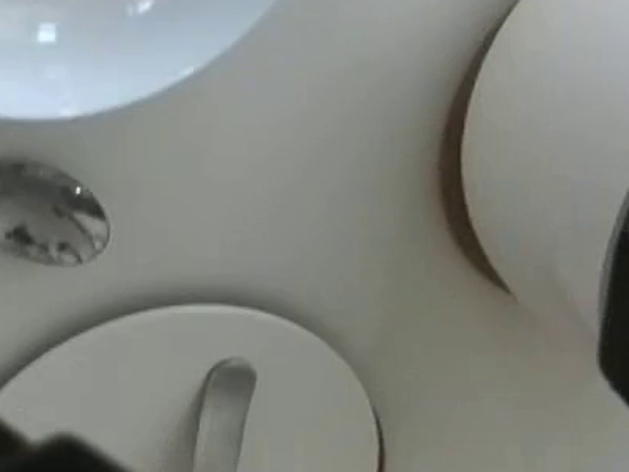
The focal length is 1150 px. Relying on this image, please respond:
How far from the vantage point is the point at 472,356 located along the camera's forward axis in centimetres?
58.2

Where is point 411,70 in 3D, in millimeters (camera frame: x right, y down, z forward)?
(38, -68, 485)

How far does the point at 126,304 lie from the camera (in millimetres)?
482

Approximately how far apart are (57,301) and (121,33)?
5.25 inches

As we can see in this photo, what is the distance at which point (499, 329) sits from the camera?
1.906ft

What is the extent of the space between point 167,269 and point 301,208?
6.2 centimetres

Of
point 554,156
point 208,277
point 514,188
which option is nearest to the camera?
point 554,156

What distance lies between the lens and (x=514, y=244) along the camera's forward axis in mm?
457

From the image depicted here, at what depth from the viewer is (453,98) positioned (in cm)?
50.1

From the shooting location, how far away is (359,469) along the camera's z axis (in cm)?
57.1

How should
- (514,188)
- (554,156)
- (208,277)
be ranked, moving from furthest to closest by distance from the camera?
(208,277) → (514,188) → (554,156)

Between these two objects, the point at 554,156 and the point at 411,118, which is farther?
the point at 411,118

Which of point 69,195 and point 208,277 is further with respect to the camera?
point 208,277

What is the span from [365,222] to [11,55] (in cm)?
19.5

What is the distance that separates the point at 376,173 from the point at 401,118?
26 mm

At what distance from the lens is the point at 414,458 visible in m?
0.602

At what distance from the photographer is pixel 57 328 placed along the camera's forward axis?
1.553 feet

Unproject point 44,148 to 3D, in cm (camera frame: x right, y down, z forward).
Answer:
(-10.2, -3.3, 43.0)

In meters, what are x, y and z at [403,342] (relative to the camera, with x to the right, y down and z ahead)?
(0.039, 0.048, 0.560)

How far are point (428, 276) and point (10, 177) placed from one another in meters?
0.209

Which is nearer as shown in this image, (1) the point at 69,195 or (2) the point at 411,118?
(1) the point at 69,195

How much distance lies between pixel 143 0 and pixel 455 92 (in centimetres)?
16.1

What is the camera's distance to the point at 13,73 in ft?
1.202
